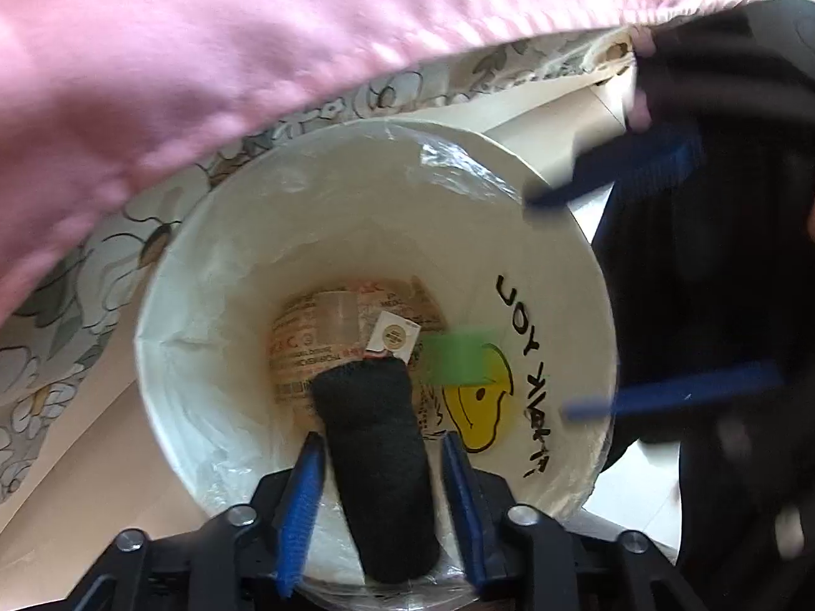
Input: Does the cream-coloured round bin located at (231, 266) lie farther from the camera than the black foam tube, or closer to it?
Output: Farther
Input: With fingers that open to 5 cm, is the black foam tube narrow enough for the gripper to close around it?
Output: Yes
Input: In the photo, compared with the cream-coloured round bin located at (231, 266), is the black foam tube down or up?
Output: Down
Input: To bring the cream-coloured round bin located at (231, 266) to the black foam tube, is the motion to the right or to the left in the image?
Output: Right
